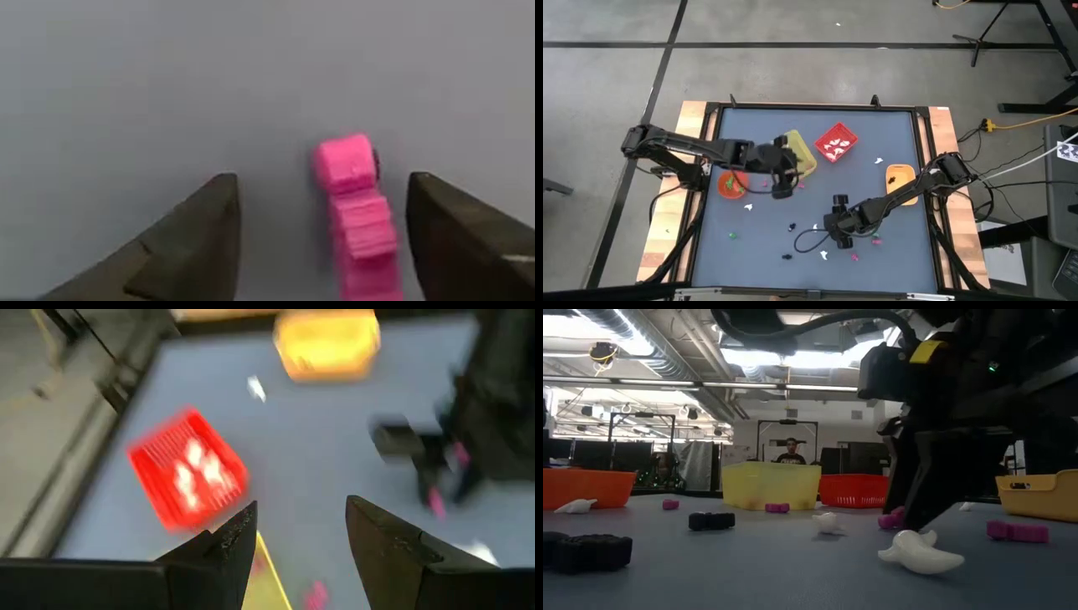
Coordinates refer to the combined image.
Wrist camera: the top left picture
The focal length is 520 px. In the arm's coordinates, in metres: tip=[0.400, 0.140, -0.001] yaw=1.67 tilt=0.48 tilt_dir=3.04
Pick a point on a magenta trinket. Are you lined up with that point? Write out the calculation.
Magenta trinket: pixel (355, 223)
Going straight down, the gripper lands at: (324, 207)
Offset right in the picture ~ 0.003 m
Offset up in the picture ~ -0.002 m
Picture right, in the arm's axes = (cos(yaw), sin(yaw)) = (cos(1.67), sin(1.67)) = (-0.099, 0.995)
Picture up, in the arm's axes = (-sin(yaw), cos(yaw)) = (-0.995, -0.099)
Move = offset right * picture right + offset up * picture up = 0.003 * (-0.099, 0.995) + (-0.002) * (-0.995, -0.099) = (0.002, 0.003) m
Target = tip + move = (0.400, 0.140) + (0.002, 0.003) = (0.402, 0.143) m
Length of the move = sqrt(0.002**2 + 0.003**2) = 0.004 m
Lined up (within 0.02 m)? 0.004 < 0.02, so yes
